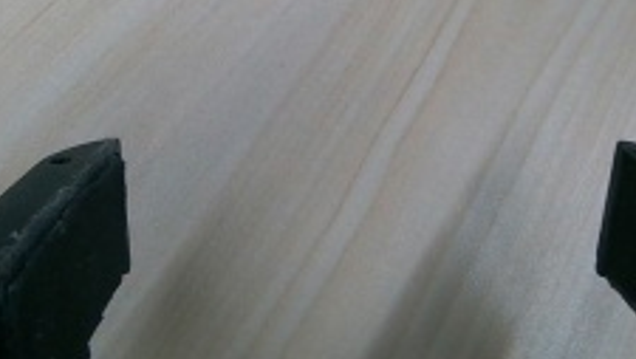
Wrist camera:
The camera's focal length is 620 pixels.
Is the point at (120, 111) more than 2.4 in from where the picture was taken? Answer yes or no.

Yes

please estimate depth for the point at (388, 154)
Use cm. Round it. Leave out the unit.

13

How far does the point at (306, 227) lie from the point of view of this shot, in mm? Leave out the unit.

127

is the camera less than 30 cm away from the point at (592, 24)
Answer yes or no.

Yes

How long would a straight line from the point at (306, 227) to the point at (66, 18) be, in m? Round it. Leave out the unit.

0.07

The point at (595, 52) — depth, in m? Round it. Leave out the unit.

0.15

